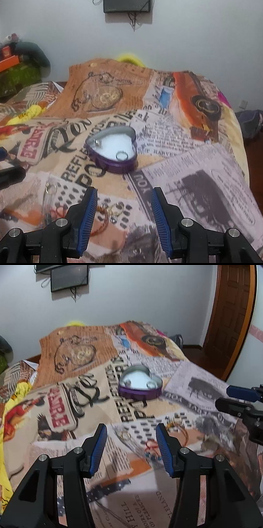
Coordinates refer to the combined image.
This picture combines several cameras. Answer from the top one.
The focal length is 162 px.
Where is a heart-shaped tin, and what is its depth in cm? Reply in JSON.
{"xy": [113, 149], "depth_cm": 29.6}
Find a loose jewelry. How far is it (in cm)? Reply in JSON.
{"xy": [113, 212], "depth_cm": 22.1}
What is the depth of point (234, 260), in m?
0.044
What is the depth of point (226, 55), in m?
0.999
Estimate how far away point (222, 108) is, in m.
0.569
